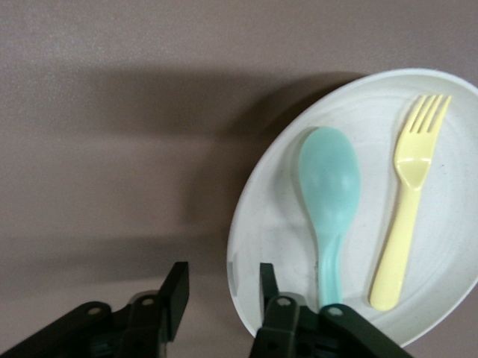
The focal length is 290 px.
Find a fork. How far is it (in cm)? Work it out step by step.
Location: (406, 216)
Endpoints: (375, 308), (430, 95)
Span in the image = √((430 - 375)² + (308 - 95)²) = 220 px
True span ≈ 15.3 cm
Distance from the camera = focal length · true span / span in the image = 290 · 15.3 / 220 = 20.2 cm
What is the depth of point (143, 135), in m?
0.145
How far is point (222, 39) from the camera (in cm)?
14.2
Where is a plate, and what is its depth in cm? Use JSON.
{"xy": [448, 246], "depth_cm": 21.7}
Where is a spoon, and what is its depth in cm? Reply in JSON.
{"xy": [330, 194], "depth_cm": 16.4}
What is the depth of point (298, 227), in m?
0.183
